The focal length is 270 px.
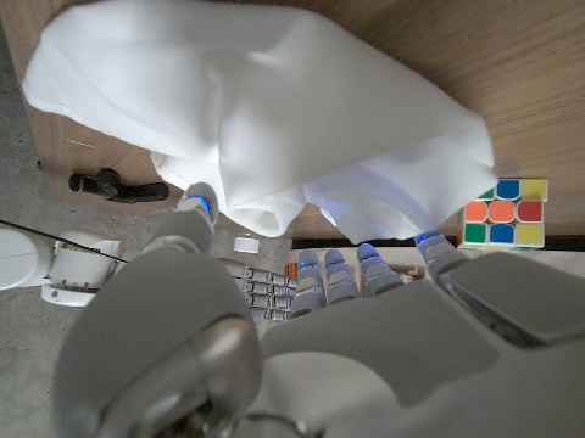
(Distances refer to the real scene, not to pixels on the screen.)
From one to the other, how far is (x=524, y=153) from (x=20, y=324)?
0.92 m

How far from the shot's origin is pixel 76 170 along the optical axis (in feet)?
1.17

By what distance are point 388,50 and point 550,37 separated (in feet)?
0.19

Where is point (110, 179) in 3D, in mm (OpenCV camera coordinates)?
(-237, -47, 336)

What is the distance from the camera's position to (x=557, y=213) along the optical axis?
355 mm

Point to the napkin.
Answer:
(248,116)

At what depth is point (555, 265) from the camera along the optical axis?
0.47m

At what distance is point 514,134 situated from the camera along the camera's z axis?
7.27 inches

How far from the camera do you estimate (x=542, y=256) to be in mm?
482

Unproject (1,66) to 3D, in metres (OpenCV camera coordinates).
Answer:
(-0.667, -0.321, 0.588)

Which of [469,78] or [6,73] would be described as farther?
[6,73]

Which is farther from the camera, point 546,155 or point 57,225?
point 57,225

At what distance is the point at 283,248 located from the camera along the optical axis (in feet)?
3.53

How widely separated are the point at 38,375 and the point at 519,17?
0.94 metres

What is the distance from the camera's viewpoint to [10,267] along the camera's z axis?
0.30 metres

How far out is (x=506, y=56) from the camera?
0.12 meters

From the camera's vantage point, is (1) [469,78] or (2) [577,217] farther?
(2) [577,217]

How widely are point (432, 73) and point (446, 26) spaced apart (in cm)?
2.6
